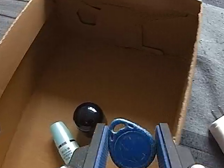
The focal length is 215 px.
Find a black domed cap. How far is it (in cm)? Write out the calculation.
Pixel: (88, 115)
Opposite edges: (77, 127), (100, 107)
Size in pixels = sqrt((100 - 77)^2 + (127 - 107)^2) = 30 px
True size ≈ 3.7 cm
Distance from the camera = focal length * true size / size in pixels = 215 * 3.7 / 30 = 26.5 cm
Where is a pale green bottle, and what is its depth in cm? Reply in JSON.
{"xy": [63, 139], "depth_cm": 24.1}
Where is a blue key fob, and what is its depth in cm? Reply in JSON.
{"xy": [132, 149], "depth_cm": 11.2}
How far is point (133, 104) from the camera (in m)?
0.29
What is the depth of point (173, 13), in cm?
25.0
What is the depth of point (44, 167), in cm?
24.9
